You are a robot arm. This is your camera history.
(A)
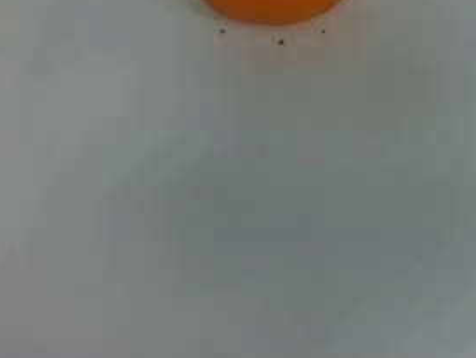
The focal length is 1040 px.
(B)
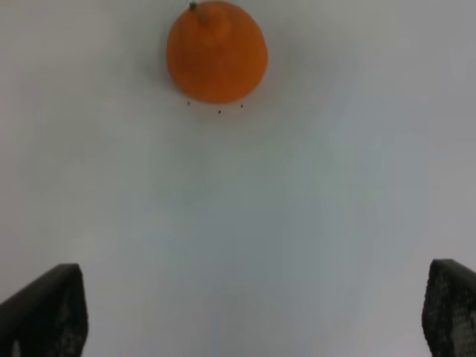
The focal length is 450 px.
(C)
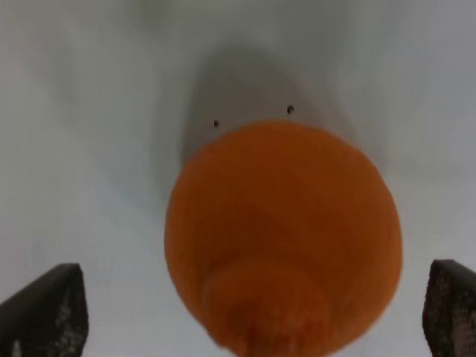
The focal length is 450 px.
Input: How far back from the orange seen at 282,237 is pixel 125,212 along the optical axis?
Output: 0.073 m
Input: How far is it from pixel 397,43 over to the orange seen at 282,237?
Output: 0.095 m
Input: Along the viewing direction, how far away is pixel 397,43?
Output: 0.173 m
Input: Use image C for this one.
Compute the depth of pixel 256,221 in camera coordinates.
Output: 0.131 m
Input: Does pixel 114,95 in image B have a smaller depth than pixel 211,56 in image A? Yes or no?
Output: yes
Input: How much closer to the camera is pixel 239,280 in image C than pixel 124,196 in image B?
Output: 0.256 m
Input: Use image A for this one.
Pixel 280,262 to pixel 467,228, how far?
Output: 0.078 m
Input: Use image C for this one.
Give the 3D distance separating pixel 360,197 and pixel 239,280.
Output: 0.051 m
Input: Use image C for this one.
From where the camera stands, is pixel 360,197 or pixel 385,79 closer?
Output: pixel 360,197
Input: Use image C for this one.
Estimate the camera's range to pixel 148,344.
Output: 0.222 m
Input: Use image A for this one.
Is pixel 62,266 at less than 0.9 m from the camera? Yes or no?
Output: yes
